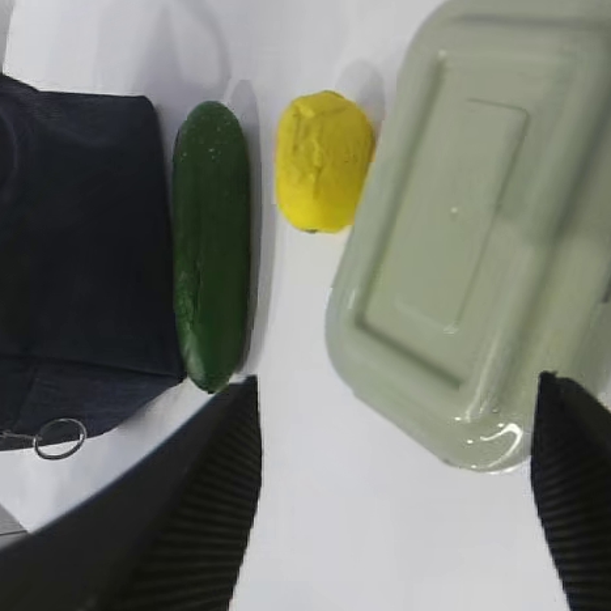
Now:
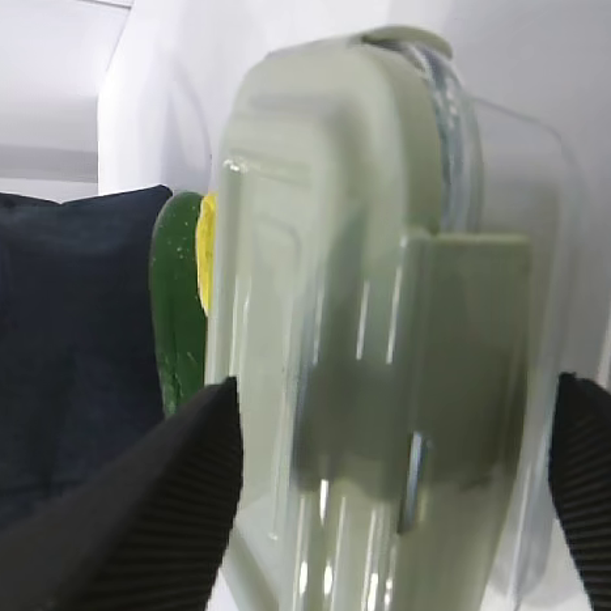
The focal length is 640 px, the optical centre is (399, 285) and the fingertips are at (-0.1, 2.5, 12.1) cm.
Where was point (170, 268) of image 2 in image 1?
[201, 165]
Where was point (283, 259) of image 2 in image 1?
[501, 129]
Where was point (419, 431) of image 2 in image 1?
out of view
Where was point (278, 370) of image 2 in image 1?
[482, 207]
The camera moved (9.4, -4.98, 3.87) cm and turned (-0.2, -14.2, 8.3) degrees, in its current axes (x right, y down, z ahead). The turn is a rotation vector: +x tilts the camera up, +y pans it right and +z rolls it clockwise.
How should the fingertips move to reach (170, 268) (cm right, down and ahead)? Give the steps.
Same point in image 1: (201, 165)
Lens distortion: small
Without the rotation = (201, 165) rotated by (0.2, 14.2, -8.3) degrees = (351, 186)
Parallax in x = 351 - 170 = 181 px
Pixels from centre = 351 - 399 = -48 px
Depth = (focal length · move right - pixels from centre · move ahead) / parallax = (640 · 9.4 - (-48) · 3.87) / 181 = (6016 - (-185.76)) / 181 = 6201.76 / 181 = 34.3 cm
Right of the camera = (x - centre x) · depth / focal length = (170 - 399) · 34.3 / 640 = -12.3 cm
Down from the camera = (y - centre y) · depth / focal length = (268 - 285) · 34.3 / 640 = -0.9 cm
Offset = (right, down, depth) - fingertips = (-12.3, -0.9, 34.3) - (-0.1, 2.5, 12.1) = (-12.2, -3.4, 22.2) cm
Between the fingers? no
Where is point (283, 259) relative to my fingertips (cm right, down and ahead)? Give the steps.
Same point in image 1: (501, 129)
Lens distortion: small
Without the rotation = (501, 129) rotated by (0.2, 14.2, -8.3) degrees = (647, 90)
Parallax in x = 647 - 283 = 364 px
Pixels from centre = 647 - 399 = 248 px
Depth = (focal length · move right - pixels from centre · move ahead) / parallax = (640 · 9.4 - 248 · 3.87) / 364 = (6016 - 959.76) / 364 = 5056.24 / 364 = 13.9 cm
Right of the camera = (x - centre x) · depth / focal length = (283 - 399) · 13.9 / 640 = -2.5 cm
Down from the camera = (y - centre y) · depth / focal length = (259 - 285) · 13.9 / 640 = -0.6 cm
Offset = (right, down, depth) - fingertips = (-2.5, -0.6, 13.9) - (-0.1, 2.5, 12.1) = (-2.4, -3.1, 1.8) cm
Between the fingers? no
